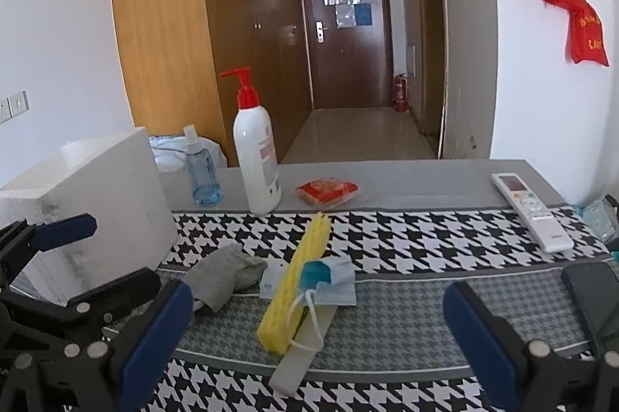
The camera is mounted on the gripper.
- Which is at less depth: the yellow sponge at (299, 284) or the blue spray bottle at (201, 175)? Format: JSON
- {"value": "yellow sponge"}
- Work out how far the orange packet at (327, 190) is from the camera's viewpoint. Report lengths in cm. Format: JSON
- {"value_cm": 43}
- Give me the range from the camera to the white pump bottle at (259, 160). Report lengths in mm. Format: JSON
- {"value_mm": 397}
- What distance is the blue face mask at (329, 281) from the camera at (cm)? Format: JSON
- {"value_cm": 21}
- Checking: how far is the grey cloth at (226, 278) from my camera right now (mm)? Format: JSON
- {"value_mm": 282}
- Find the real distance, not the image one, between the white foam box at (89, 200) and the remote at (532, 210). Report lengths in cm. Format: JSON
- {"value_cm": 51}
